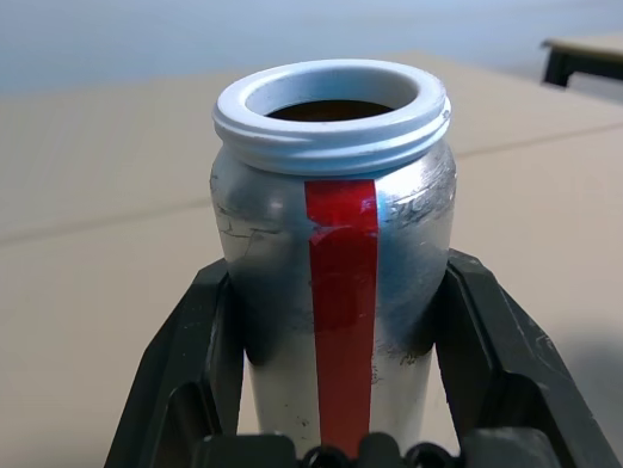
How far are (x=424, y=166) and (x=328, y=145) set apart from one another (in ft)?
0.062

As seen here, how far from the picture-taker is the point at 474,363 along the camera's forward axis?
85 millimetres

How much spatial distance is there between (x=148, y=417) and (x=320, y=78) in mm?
75

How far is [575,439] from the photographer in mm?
65

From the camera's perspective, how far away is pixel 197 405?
0.259 ft

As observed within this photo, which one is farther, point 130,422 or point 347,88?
point 347,88

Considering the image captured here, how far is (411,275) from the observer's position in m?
0.090

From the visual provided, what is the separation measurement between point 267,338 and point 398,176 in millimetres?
44

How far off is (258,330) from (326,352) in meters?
0.016

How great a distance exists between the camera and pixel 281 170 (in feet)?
0.263

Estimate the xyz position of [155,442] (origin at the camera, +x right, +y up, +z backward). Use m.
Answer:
(-0.023, -0.031, -0.068)

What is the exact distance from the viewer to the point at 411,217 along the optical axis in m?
0.083

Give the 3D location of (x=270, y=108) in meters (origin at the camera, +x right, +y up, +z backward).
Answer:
(-0.009, 0.027, -0.101)

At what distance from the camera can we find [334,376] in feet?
0.323

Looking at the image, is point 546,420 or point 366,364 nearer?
point 546,420

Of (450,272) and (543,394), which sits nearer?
(543,394)

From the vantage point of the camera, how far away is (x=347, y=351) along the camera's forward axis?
9.5 centimetres

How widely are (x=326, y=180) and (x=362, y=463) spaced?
0.044 metres

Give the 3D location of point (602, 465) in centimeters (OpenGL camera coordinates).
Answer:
(3.9, -3.1, -6.2)

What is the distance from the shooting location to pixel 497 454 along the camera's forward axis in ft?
0.197
